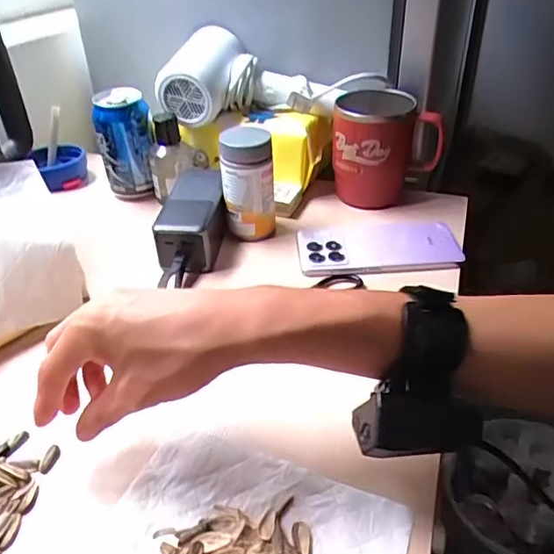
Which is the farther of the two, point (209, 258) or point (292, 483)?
point (209, 258)

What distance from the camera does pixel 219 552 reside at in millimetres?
290

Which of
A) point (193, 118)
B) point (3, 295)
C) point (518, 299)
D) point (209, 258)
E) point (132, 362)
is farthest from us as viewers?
point (193, 118)

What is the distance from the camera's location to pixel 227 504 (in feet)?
1.072

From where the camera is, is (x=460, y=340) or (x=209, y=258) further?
(x=209, y=258)

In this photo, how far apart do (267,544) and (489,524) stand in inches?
26.30

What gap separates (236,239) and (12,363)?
0.243 metres

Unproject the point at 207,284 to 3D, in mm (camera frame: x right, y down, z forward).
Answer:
(-67, 7, 517)

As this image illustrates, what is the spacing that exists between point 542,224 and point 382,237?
1.030 m

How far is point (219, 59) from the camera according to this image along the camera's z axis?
0.580 metres

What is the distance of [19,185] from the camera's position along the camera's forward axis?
480 millimetres

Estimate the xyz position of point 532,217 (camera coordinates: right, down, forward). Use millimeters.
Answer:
(657, -153, 1377)

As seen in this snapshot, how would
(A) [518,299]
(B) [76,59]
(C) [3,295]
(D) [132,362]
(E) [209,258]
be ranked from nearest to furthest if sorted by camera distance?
(D) [132,362] → (A) [518,299] → (C) [3,295] → (E) [209,258] → (B) [76,59]

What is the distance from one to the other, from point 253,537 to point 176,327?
0.127 meters

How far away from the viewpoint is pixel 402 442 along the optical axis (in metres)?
0.287

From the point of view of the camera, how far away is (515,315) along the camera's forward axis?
31.5 cm

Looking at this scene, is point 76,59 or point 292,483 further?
point 76,59

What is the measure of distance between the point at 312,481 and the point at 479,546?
580mm

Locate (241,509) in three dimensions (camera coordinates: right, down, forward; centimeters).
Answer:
(-2.2, 13.9, 32.1)

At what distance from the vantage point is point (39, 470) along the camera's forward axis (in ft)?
1.144

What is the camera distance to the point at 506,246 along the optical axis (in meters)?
1.429

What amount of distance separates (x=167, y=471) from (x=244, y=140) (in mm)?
301

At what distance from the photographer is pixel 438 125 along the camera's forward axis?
57.0 cm
